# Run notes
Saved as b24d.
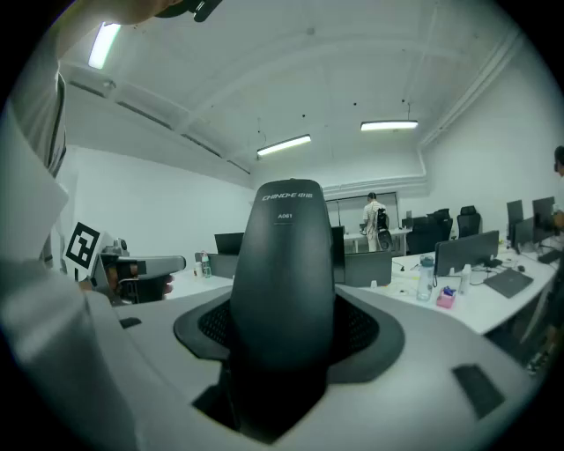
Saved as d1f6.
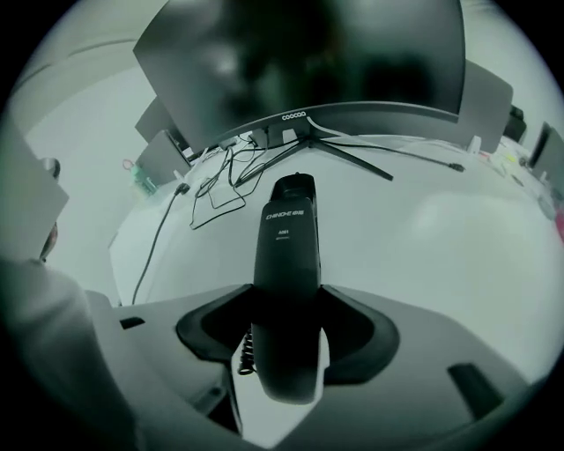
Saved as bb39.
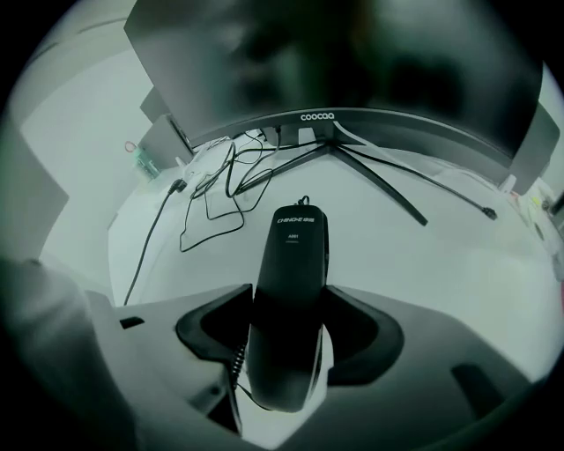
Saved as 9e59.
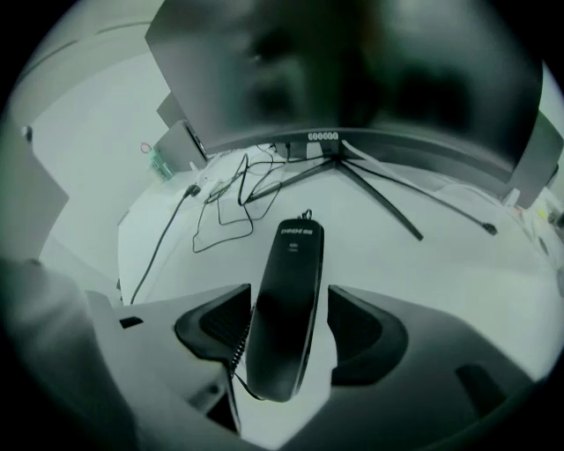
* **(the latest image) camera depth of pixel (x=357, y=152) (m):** 0.24
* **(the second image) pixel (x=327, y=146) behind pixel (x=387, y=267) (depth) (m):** 0.14
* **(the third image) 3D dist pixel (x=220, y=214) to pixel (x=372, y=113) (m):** 0.29
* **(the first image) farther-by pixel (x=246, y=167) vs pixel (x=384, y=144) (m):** 1.68
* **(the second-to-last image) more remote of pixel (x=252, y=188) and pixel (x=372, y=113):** pixel (x=252, y=188)
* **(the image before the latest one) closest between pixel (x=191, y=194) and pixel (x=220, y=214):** pixel (x=220, y=214)
